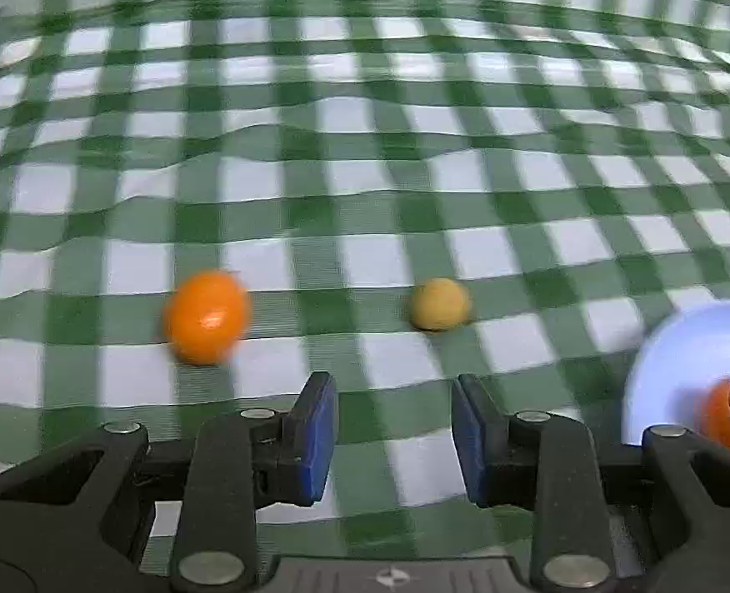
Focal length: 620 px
further back: point (226, 195) or point (547, 451): Point (226, 195)
estimated depth of the small yellow fruit: 30.3 centimetres
pixel of the orange fruit: (207, 317)
